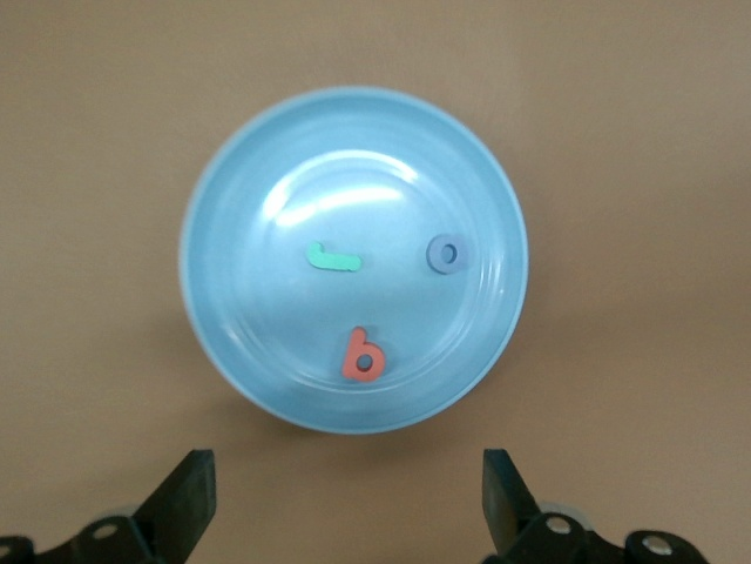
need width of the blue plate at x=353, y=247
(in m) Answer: 0.196 m.
